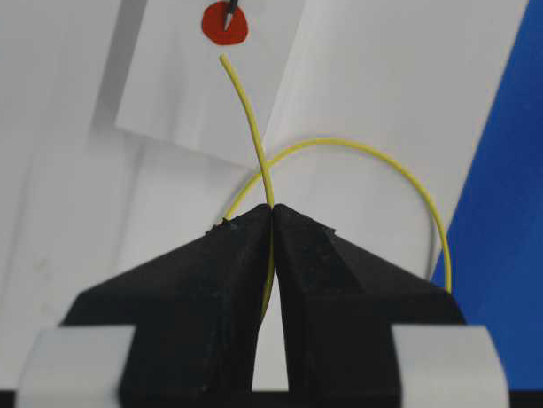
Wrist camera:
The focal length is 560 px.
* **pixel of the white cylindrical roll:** no white cylindrical roll in view
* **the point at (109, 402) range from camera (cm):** 6.3
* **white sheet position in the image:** (362, 96)
